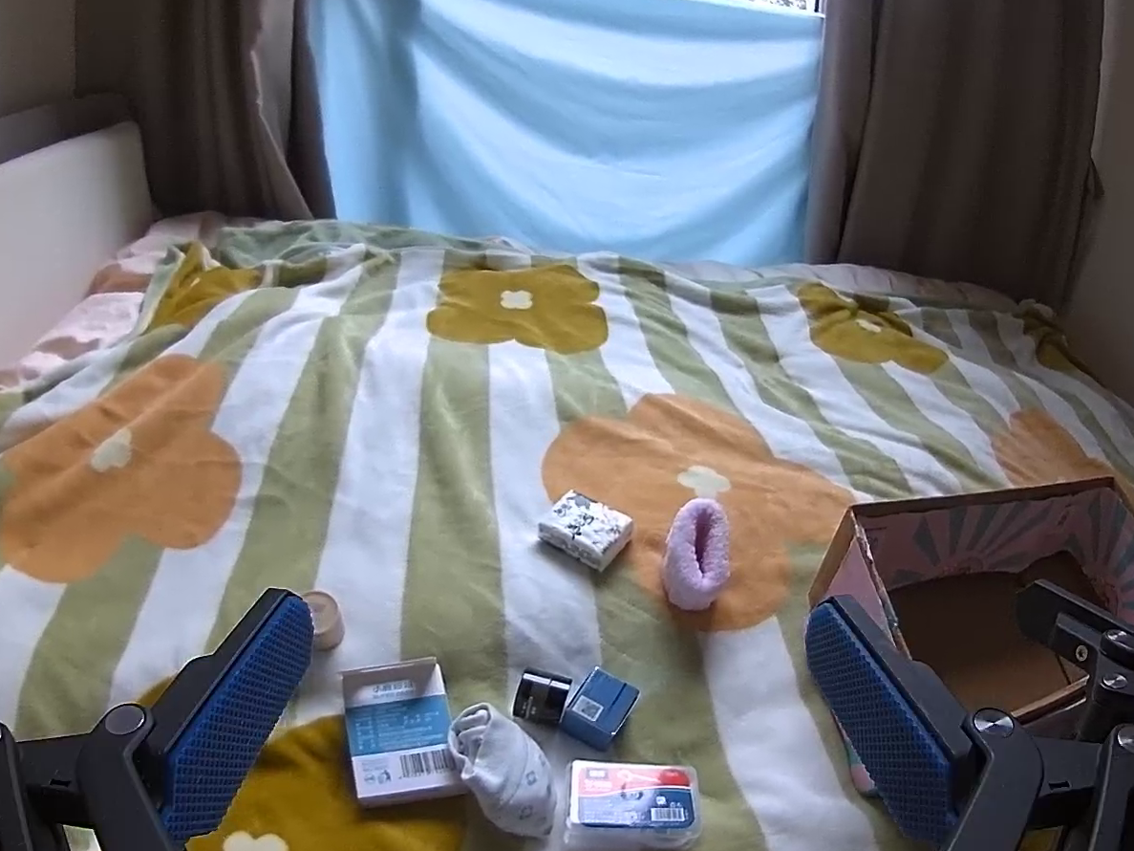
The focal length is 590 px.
### If a text caption were centered exactly between the pink fuzzy sock at x=697, y=553 and the grey sock at x=506, y=770, on which side of the caption would the grey sock at x=506, y=770 be: left or right?
left

### Someone behind the camera is looking at the pink fuzzy sock at x=697, y=553. Which way should they turn their head to see the grey sock at x=506, y=770, left or right?
left

